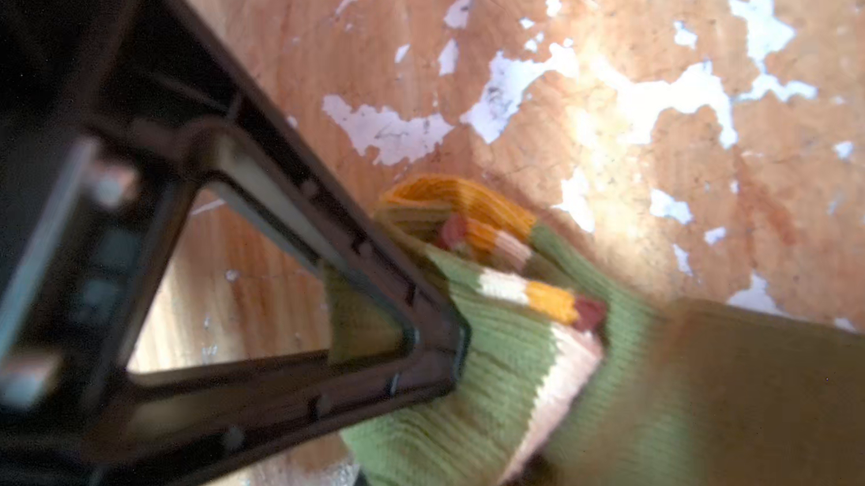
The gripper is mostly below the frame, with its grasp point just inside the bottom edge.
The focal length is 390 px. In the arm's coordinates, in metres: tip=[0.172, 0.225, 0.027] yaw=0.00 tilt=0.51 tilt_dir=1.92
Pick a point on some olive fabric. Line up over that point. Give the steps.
Olive fabric: at (453, 445)
Spot straight below the gripper: (414, 463)
Error right in the image: about 0.010 m
Error up in the image: about 0.012 m
Image right, in the arm's axes = (cos(yaw), sin(yaw)) = (cos(0.00), sin(0.00)) = (1.000, 0.000)
Image up, in the arm's axes = (-sin(yaw), cos(yaw)) = (0.000, 1.000)
Move = error right * image right + error up * image up = 0.010 * (1.000, 0.000) + 0.012 * (0.000, 1.000) = (0.010, 0.012) m
Goal = tip + move = (0.172, 0.225) + (0.010, 0.012) = (0.182, 0.237) m
Distance to move = sqrt(0.010^2 + 0.012^2) = 0.016 m
Already lined up (within 0.02 m)? 0.016 < 0.02, so yes
